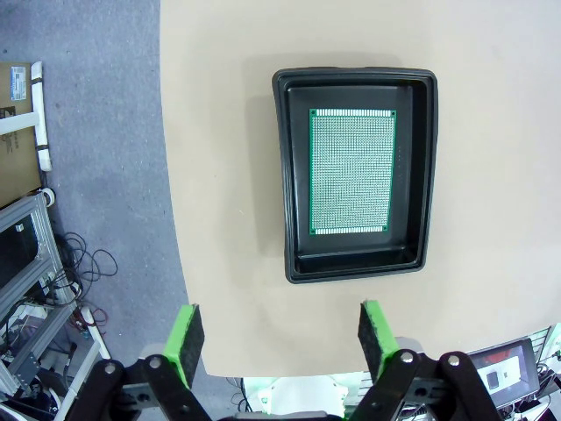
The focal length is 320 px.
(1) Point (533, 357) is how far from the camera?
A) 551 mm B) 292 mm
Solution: A
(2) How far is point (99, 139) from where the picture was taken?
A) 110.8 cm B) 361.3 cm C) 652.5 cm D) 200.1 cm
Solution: A
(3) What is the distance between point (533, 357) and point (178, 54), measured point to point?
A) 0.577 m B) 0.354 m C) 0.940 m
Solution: C
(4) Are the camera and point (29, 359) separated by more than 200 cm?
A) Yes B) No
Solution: B
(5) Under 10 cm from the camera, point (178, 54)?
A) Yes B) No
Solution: B
